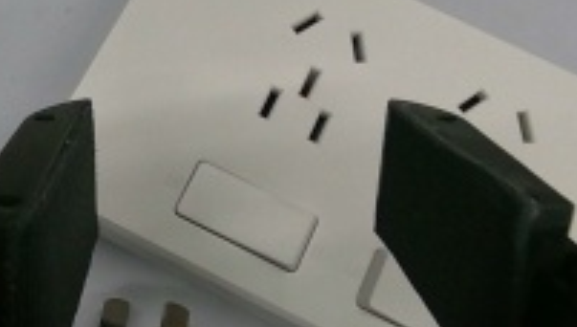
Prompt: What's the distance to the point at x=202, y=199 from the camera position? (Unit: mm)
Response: approximately 136 millimeters

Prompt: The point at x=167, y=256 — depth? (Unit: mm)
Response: approximately 133 millimeters

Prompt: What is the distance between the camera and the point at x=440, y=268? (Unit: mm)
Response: approximately 97 millimeters

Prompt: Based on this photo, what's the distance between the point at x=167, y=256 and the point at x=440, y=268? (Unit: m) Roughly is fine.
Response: approximately 0.06 meters

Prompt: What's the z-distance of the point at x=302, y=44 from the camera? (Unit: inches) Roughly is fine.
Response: approximately 6 inches

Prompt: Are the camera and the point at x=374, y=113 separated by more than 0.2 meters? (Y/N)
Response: N

